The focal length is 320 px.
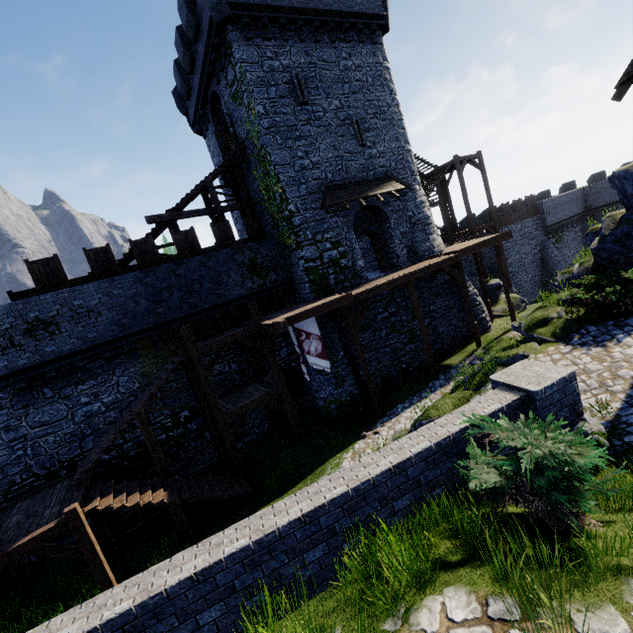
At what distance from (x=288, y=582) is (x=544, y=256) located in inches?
1488

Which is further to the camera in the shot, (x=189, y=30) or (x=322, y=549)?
(x=189, y=30)

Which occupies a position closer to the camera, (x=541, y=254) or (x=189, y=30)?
(x=189, y=30)

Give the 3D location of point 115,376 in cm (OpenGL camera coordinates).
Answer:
(-916, -272, -1441)

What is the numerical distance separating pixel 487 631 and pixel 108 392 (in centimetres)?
1592

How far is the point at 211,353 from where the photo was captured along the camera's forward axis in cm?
1662

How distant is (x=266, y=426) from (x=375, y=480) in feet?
47.0

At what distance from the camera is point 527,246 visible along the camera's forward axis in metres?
31.4

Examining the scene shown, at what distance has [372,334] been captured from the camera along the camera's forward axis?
17766 mm

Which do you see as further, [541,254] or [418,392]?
[541,254]

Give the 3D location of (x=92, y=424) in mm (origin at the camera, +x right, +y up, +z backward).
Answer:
(-9843, -4759, -13906)

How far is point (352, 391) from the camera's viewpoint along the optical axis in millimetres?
16156

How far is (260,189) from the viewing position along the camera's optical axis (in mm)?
17828

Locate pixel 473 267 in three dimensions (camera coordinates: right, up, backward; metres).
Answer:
(12.98, 4.05, -26.20)

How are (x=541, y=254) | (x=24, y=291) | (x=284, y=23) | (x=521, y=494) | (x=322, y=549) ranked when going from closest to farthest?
1. (x=521, y=494)
2. (x=322, y=549)
3. (x=24, y=291)
4. (x=284, y=23)
5. (x=541, y=254)

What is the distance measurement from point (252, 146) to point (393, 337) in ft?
42.9

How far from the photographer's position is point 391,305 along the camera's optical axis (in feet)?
60.9

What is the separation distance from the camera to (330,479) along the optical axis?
4.96m

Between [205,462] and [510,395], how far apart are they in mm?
15302

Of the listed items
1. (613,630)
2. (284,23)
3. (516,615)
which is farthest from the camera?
(284,23)

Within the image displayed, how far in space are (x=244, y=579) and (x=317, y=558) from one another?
1.03 meters

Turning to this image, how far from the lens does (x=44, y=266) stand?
1366 cm

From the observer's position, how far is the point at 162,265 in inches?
597
